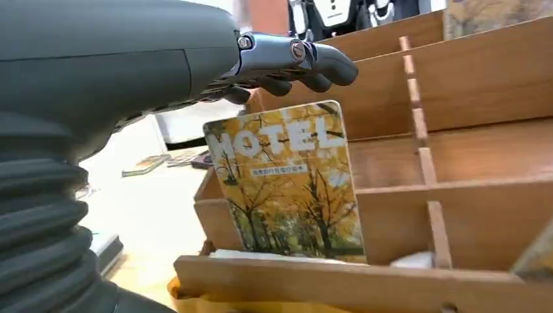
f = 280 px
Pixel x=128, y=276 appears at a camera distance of 23 cm.
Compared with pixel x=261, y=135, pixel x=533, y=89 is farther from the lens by 6 cm.
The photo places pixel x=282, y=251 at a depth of 13 cm.
